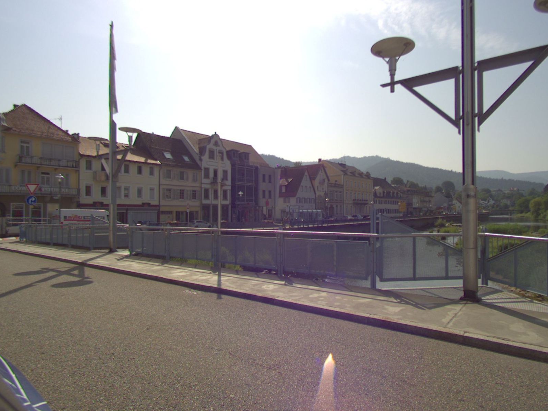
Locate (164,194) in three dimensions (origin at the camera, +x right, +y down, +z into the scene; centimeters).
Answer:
(-1629, -159, 5120)

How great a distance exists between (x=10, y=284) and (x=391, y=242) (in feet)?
26.8

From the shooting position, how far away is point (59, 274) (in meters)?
8.99

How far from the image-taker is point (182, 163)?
54733 mm

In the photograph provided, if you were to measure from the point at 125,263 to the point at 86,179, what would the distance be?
124 feet

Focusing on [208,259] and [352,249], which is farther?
[208,259]

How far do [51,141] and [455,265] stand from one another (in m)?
44.6

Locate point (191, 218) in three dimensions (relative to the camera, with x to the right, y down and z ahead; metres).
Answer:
(-13.55, 2.12, 56.64)

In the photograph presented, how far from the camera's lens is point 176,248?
10.3 m

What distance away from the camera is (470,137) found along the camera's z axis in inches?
212

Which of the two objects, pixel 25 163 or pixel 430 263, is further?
pixel 25 163

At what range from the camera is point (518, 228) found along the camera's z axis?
192 feet

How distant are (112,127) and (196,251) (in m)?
6.77

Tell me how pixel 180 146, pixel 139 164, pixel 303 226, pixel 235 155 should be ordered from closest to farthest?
pixel 139 164 → pixel 303 226 → pixel 180 146 → pixel 235 155

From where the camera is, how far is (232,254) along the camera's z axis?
880 cm

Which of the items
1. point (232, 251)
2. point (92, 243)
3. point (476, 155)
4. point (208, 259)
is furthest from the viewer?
point (92, 243)

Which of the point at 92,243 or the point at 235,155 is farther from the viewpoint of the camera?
the point at 235,155

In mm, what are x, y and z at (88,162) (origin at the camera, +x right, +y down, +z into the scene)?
(-22977, -5223, 42876)

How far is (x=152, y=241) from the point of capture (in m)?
11.2

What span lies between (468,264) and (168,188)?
50.3m

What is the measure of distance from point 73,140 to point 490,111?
45521mm

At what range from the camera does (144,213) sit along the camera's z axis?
4850cm

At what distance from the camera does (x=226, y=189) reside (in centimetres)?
6152
